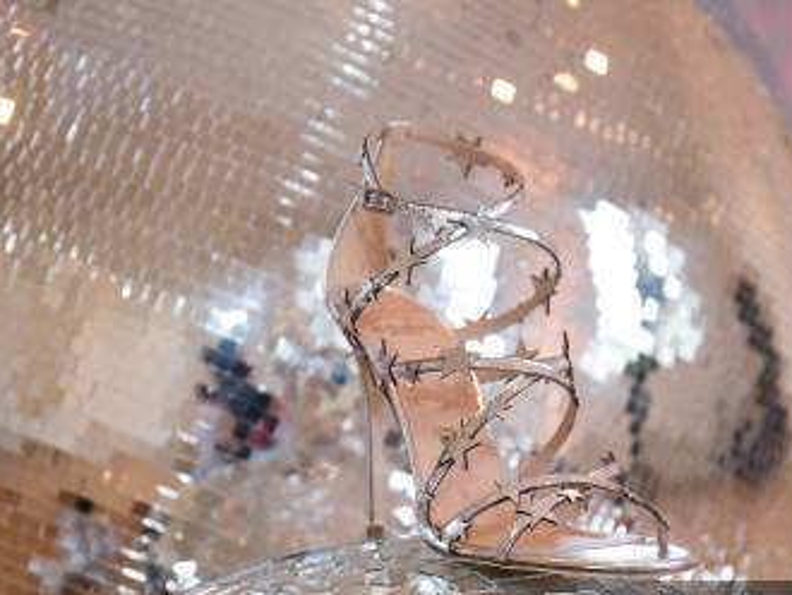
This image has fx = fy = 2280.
Check the length of the silver high-heeled sandal. Tell me briefly.
Answer:
23.0 centimeters.
Camera distance of the silver high-heeled sandal? Tell me briefly.
Answer:
The silver high-heeled sandal sits about 115.3 centimeters away.
